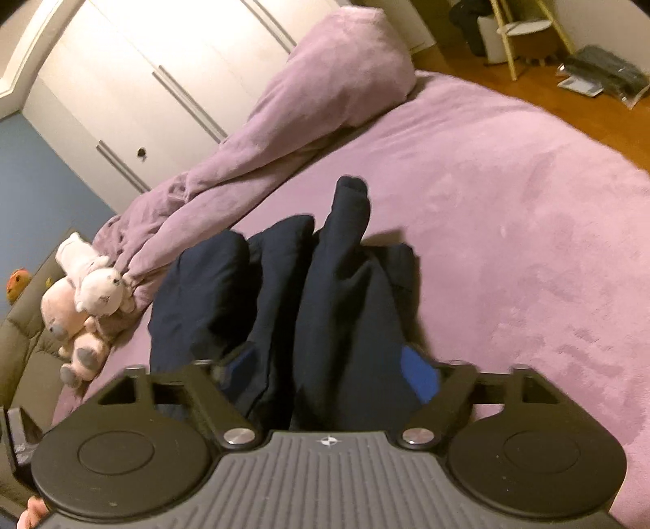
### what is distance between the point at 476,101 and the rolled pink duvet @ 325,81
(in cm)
28.8 cm

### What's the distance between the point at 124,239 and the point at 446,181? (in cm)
127.9 cm

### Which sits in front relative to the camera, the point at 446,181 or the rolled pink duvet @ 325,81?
the point at 446,181

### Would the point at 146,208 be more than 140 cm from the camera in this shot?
no

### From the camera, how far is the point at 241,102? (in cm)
179.4 cm

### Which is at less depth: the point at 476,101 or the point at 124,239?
the point at 476,101

